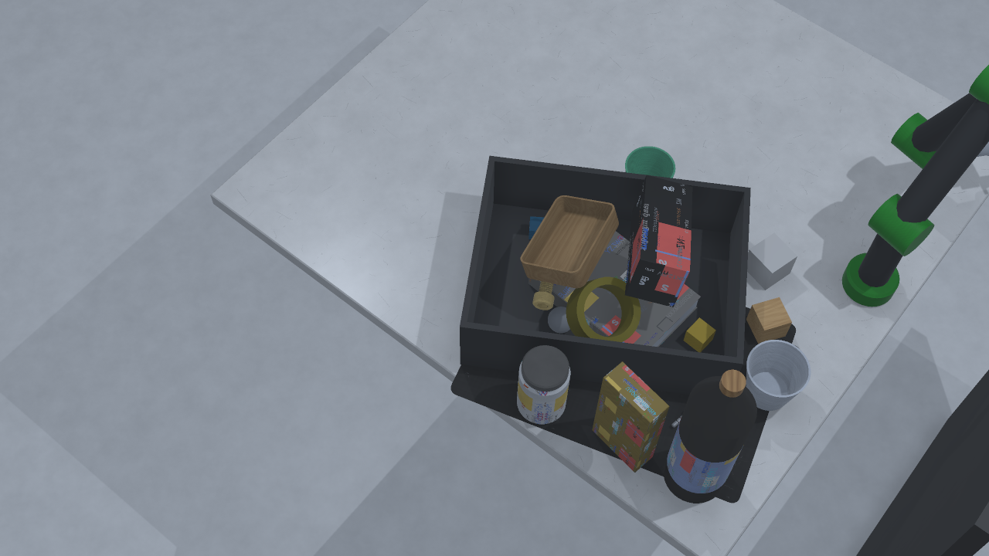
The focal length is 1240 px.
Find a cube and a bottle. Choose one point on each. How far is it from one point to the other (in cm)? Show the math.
Cube: at (769, 320), depth ~ 184.3 cm
Bottle: at (709, 437), depth ~ 154.9 cm
Offset across the image ~ 19.6 cm
Depth offset = 184.3 - 154.9 = 29.4 cm
Total distance = sqrt(offset across the image**2 + depth offset**2) = sqrt(19.6**2 + 29.4**2) = 35.3 cm
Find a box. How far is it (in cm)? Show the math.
Pixel: (660, 242)
Opposite edges: (629, 238), (690, 243)
Apparent size = sqrt((690 - 629)**2 + (243 - 238)**2) = 61 px
Real size ~ 9.1 cm
Distance = focal length * real size / apparent size = 1240 * 9.1 / 61 = 185.0 cm
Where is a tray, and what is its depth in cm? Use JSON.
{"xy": [569, 241], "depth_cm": 185.5}
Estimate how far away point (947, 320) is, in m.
2.932
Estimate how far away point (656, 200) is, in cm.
182.5
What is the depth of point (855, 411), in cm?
281.1
